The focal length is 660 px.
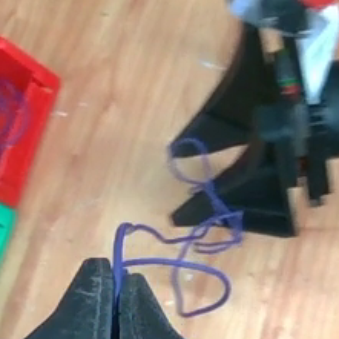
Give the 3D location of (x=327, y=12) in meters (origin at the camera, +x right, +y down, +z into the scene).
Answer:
(0.076, -0.076, 0.332)

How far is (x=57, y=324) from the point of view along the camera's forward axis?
0.103 metres

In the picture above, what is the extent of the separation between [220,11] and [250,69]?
22.9 cm

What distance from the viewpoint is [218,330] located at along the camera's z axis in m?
0.529

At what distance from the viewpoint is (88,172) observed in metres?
0.569

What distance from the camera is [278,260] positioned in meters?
0.547

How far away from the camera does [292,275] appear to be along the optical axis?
1.782 ft

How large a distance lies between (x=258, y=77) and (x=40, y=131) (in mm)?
216

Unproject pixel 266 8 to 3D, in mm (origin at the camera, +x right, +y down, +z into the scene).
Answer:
(44, -75, 319)

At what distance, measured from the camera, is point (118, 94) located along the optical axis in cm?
59.1

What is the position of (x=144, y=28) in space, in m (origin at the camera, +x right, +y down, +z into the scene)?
(-0.024, -0.128, 0.612)

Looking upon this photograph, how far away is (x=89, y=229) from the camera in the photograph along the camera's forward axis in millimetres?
553

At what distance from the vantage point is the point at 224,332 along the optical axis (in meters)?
0.528

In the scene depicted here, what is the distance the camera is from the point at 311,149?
0.374 meters
